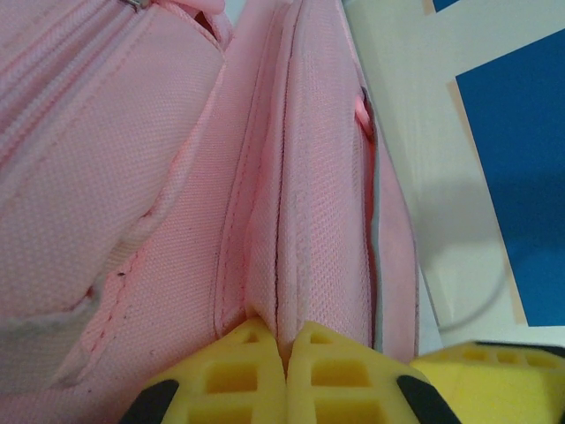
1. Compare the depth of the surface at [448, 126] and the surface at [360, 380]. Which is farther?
surface at [448, 126]
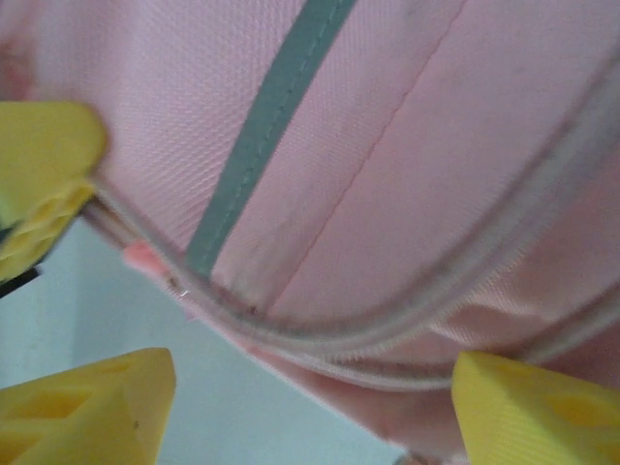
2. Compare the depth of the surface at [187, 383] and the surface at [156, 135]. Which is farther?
surface at [187, 383]
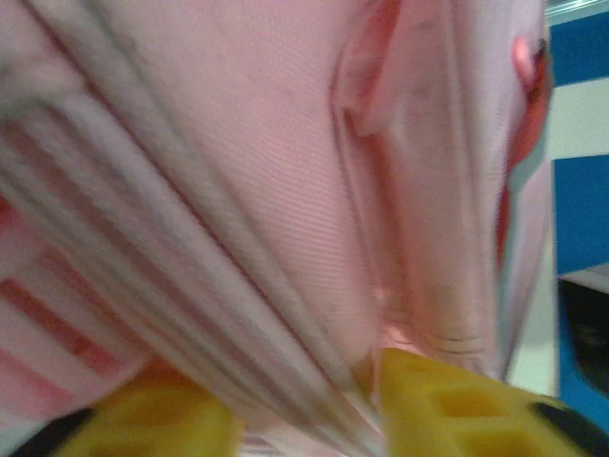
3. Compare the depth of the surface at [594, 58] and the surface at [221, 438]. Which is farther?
surface at [594, 58]
